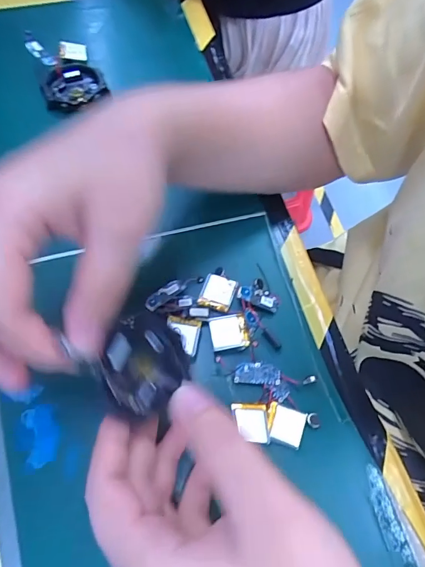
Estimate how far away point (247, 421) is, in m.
0.220
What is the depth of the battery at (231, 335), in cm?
24.7
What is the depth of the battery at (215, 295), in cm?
26.2
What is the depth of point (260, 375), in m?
0.237
